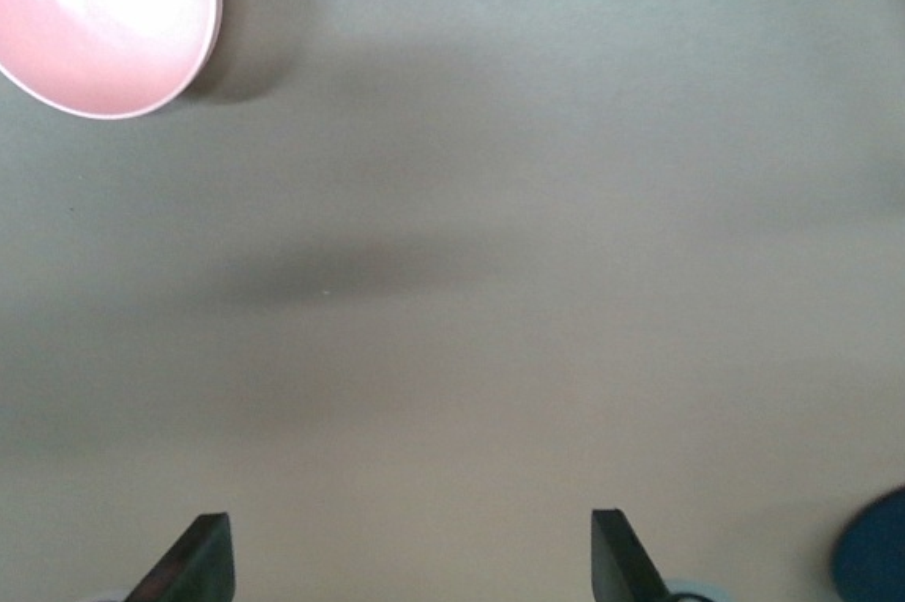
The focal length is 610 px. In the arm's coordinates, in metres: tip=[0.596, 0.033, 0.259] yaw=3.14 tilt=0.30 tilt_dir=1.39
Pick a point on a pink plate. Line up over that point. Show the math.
Pink plate: pixel (95, 10)
Going straight down, the gripper lands at: (454, 228)
Gap right in the picture ≈ -0.206 m
Gap up in the picture ≈ 0.136 m
Picture right, in the arm's axes = (cos(yaw), sin(yaw)) = (cos(3.14), sin(3.14)) = (-1.000, 0.002)
Picture up, in the arm's axes = (-sin(yaw), cos(yaw)) = (-0.002, -1.000)
Move = gap right × picture right + gap up × picture up = -0.206 × (-1.000, 0.002) + 0.136 × (-0.002, -1.000) = (0.206, -0.136) m
New position = tip + move = (0.596, 0.033) + (0.206, -0.136) = (0.802, -0.103) m
Distance to move = √(0.206² + (-0.136)²) = 0.247 m
Lined up before moving (within 0.02 m)? 0.247 ≥ 0.02, so no
